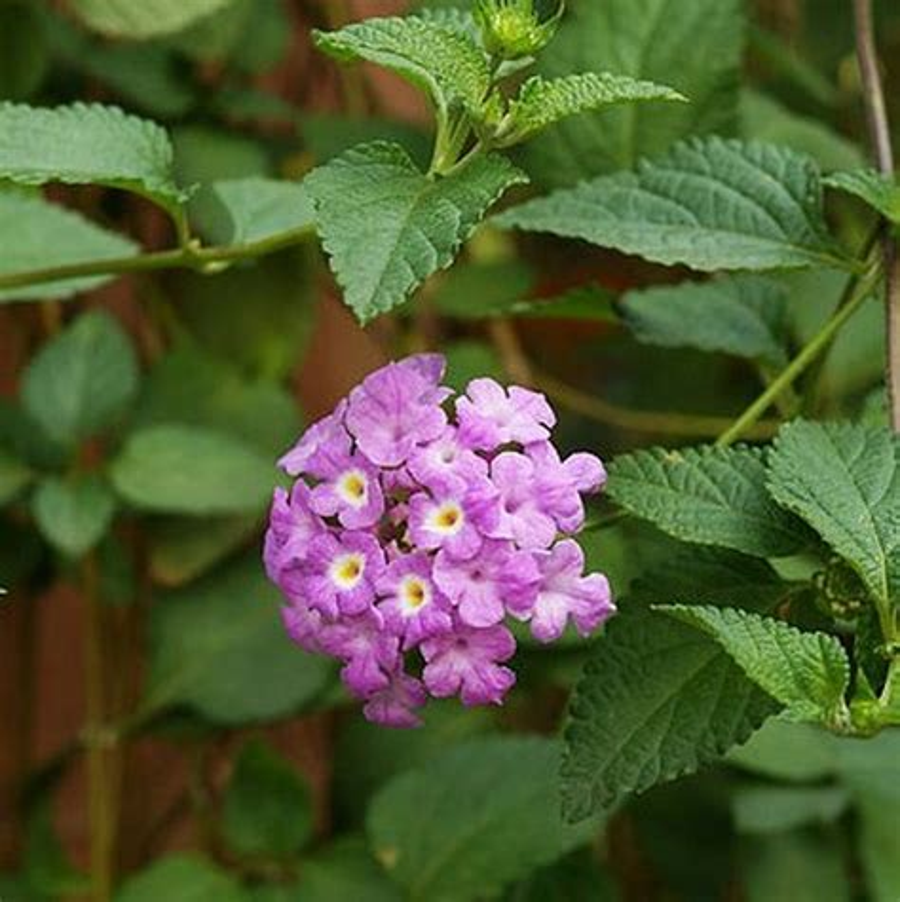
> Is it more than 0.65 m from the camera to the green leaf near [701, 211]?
No
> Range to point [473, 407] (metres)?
0.234 m
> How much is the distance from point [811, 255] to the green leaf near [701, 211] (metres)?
0.011 m
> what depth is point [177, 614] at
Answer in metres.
0.347 m
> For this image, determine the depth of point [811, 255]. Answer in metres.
0.264 m
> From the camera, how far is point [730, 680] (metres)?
0.242 m
